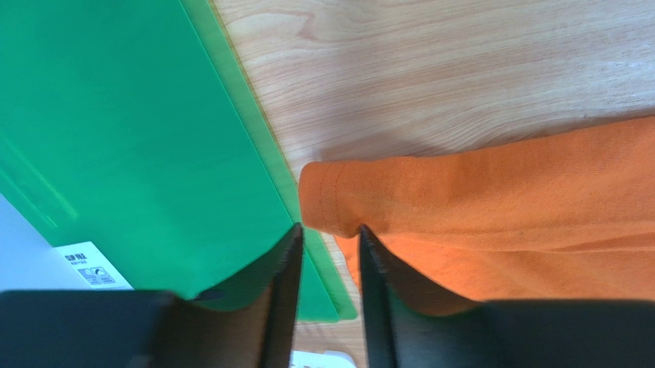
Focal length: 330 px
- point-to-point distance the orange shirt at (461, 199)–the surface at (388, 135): 4.0 cm
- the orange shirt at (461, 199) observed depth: 13.1 cm
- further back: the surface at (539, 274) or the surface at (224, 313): The surface at (539, 274)
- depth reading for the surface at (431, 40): 11.8 cm
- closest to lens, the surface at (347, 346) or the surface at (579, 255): The surface at (579, 255)
